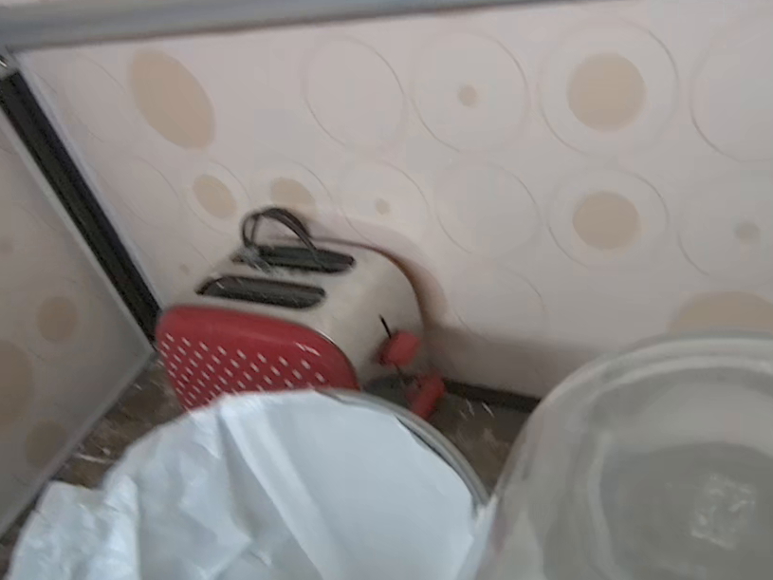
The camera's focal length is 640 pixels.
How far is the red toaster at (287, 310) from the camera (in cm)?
65.3
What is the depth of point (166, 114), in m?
0.693
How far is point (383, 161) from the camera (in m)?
0.622
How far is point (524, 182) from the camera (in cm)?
57.3
